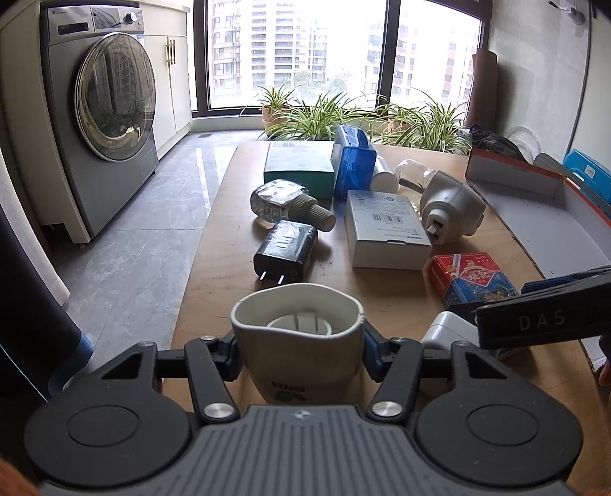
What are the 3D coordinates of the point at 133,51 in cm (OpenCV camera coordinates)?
(-64.1, -78.9, 70.1)

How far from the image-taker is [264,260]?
19.2 cm

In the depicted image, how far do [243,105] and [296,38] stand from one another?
1.919 feet

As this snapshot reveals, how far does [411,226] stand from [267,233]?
12.1 centimetres

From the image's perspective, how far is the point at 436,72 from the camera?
1.498m

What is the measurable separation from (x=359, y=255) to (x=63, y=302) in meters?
0.828

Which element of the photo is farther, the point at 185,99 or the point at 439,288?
the point at 185,99

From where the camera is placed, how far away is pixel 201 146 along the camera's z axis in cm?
148.5

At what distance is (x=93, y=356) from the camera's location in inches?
20.10

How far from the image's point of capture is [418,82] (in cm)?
156.7

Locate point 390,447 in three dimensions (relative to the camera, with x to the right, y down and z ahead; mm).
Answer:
(17, 37, 47)

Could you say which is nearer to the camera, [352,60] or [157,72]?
[157,72]

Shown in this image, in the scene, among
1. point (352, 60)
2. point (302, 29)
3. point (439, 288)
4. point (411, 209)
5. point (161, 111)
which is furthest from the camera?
point (352, 60)

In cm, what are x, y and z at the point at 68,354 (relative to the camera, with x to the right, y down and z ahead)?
(-49.0, 19.3, 41.8)

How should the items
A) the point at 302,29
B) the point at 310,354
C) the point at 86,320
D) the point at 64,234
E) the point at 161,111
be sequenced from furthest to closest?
the point at 302,29
the point at 161,111
the point at 64,234
the point at 86,320
the point at 310,354

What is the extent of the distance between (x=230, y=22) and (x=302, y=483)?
2.059 m

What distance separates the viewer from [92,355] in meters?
0.512

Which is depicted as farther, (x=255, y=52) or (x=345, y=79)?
(x=345, y=79)

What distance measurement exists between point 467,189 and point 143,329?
2.238 ft

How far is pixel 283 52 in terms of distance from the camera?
146.0 centimetres

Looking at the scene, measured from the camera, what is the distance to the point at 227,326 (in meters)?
0.173

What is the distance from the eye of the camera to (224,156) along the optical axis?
1369 millimetres

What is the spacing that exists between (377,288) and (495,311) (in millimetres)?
99
